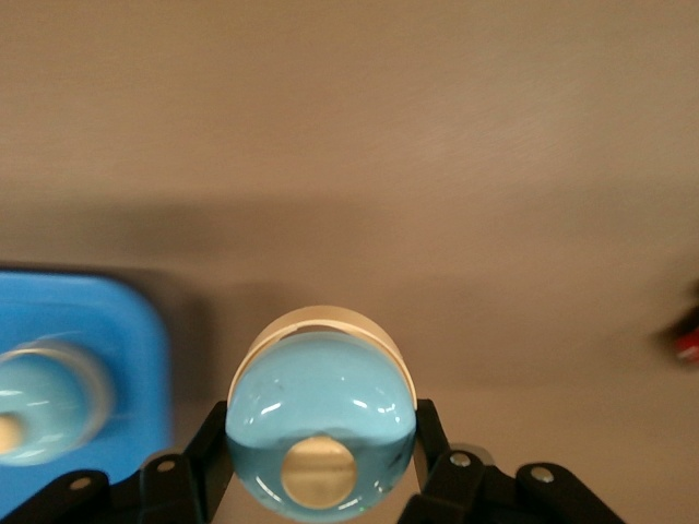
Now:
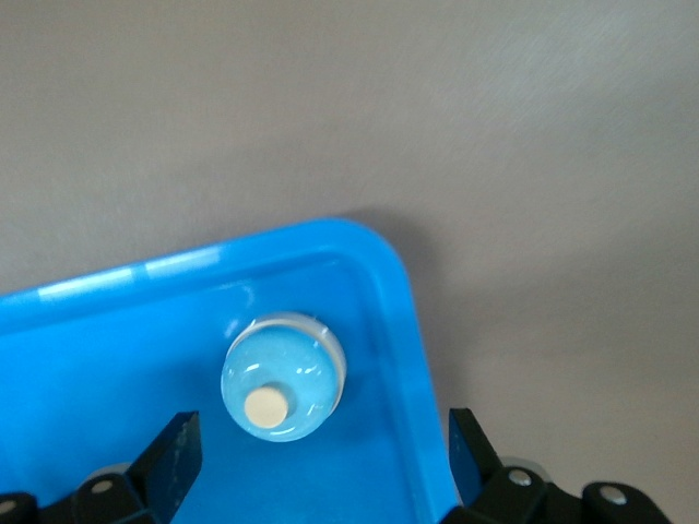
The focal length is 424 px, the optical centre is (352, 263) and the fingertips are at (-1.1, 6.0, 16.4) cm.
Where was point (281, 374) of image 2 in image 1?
[22, 405]
